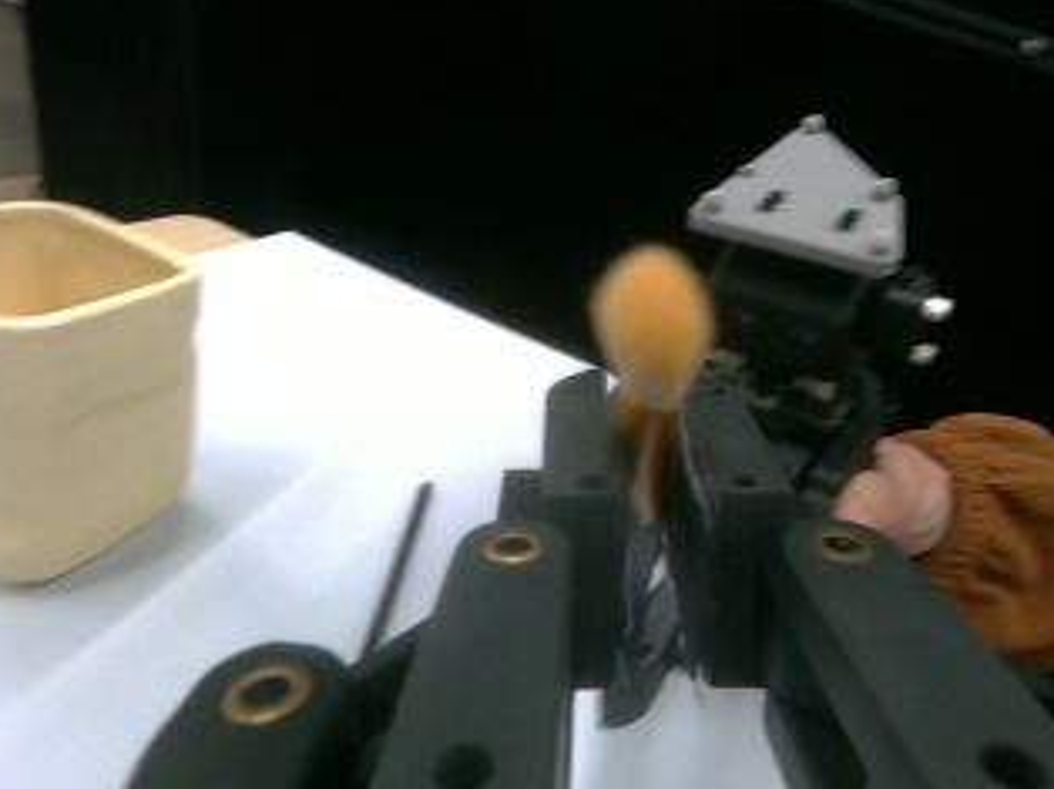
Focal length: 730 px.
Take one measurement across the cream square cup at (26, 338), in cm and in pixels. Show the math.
True size ≈ 13.9 cm
Edge pixels: (26, 203), (26, 582)
Size in pixels = 582 − 203 = 379 px
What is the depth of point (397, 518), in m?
0.35
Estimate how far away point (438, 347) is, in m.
0.51
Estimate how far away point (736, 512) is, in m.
0.08
